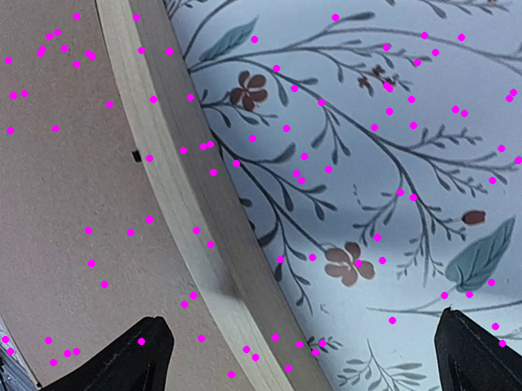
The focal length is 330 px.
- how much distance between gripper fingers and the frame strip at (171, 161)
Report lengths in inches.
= 3
